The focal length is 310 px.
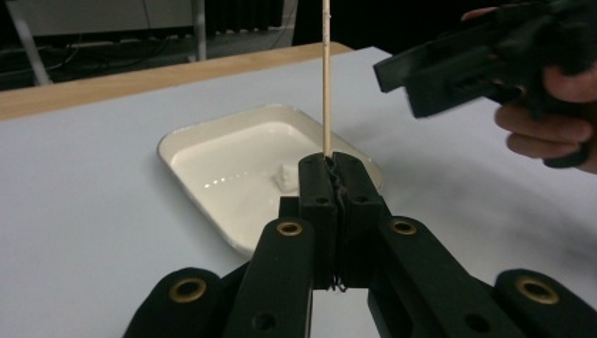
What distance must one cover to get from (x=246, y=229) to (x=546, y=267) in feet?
0.766

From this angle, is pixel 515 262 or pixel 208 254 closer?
pixel 208 254

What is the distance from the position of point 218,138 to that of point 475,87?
0.218m

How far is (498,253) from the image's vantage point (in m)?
0.241

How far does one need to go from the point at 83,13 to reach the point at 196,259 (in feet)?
5.400

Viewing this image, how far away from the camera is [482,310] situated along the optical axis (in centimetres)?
4.8

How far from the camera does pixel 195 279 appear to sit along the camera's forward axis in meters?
0.060

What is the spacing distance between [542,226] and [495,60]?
20.6 cm

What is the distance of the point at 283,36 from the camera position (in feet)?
7.952

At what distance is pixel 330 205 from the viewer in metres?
0.077

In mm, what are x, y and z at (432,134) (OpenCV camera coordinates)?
(162, -42, 370)

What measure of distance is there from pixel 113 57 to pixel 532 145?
2.036 m

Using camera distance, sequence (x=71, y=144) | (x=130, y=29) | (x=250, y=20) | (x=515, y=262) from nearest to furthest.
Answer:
(x=515, y=262)
(x=71, y=144)
(x=130, y=29)
(x=250, y=20)

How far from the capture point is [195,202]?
0.211m

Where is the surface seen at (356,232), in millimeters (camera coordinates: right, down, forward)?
(14, 16, 77)

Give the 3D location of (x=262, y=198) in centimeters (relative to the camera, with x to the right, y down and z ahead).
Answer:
(-2.9, 2.3, 24.6)

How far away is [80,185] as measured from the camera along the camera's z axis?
0.230 meters

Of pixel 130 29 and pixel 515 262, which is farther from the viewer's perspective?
pixel 130 29

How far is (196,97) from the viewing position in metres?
0.352

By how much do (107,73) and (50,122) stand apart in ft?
5.227

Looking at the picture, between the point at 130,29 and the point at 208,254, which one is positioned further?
the point at 130,29

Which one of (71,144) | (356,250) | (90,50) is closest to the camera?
(356,250)

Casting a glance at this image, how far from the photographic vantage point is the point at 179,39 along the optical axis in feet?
6.762
